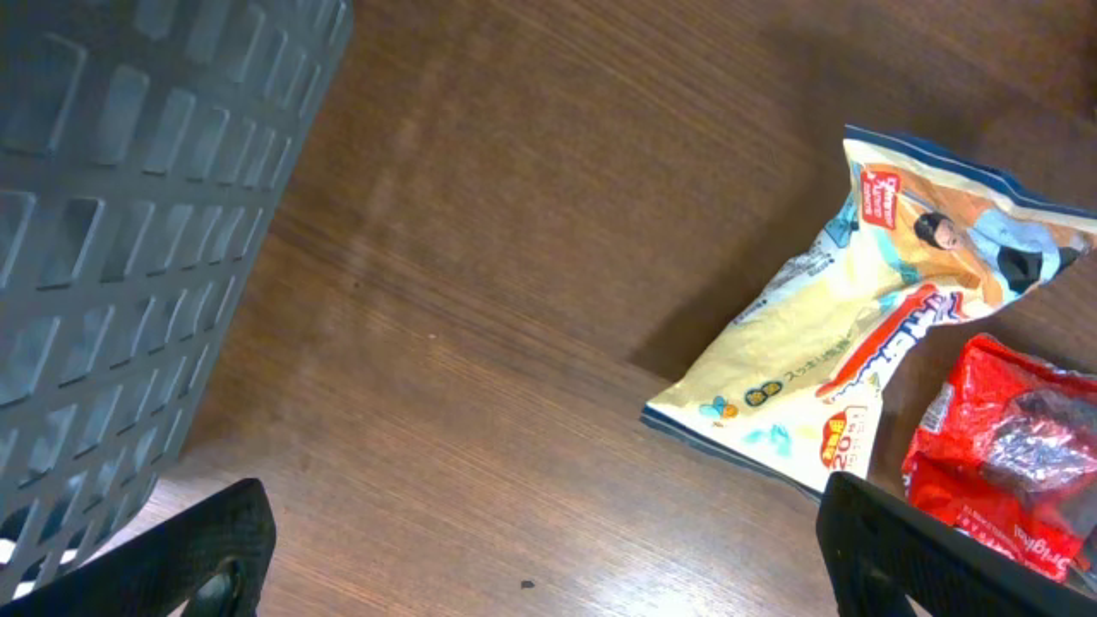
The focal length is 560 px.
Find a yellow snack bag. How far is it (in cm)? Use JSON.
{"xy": [943, 240], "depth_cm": 23.6}
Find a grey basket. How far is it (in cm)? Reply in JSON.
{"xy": [161, 91], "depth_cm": 15.7}
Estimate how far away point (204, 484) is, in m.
0.33
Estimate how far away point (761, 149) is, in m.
0.31
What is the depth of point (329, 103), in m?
0.30
